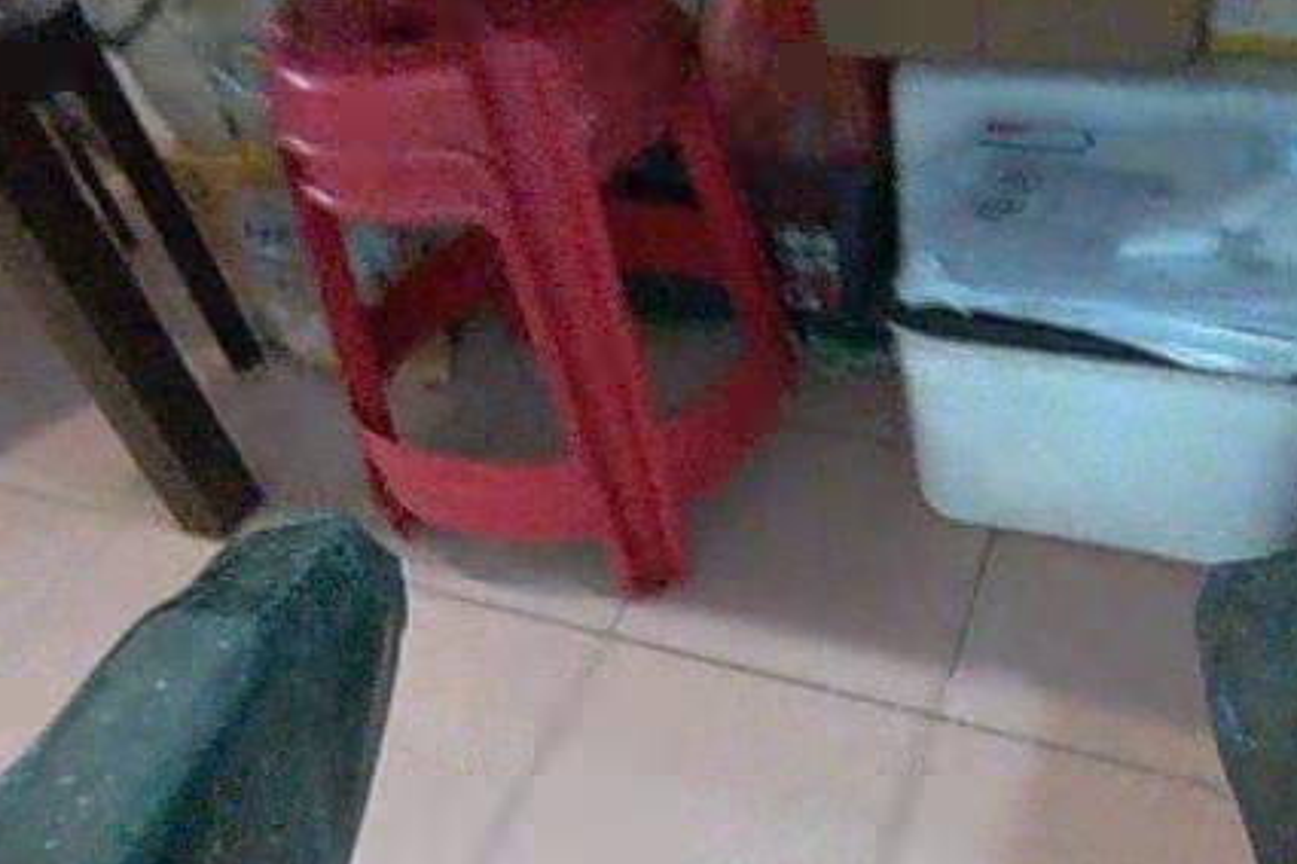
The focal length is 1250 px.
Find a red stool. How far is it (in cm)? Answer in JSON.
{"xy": [474, 71], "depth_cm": 79.8}
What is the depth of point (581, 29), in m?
0.81
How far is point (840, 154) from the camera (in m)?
1.14
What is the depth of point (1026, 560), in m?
1.01
